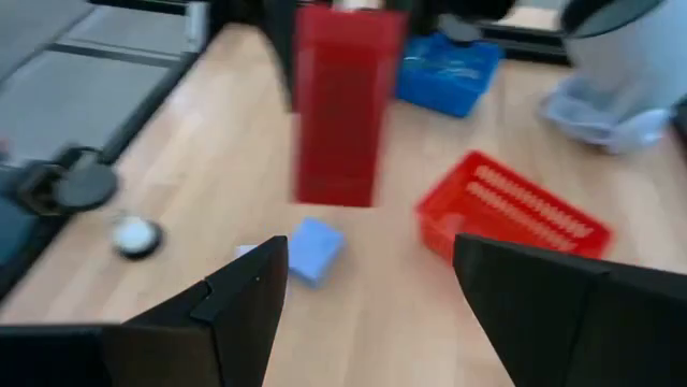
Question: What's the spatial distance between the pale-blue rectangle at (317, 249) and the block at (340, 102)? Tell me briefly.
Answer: Just about 255 millimeters.

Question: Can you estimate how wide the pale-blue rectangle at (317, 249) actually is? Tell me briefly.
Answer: Probably around 47 millimeters.

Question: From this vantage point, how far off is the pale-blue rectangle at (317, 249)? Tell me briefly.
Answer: Somewhere near 337 millimeters.

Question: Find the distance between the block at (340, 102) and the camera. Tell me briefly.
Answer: Its depth is about 96 millimeters.

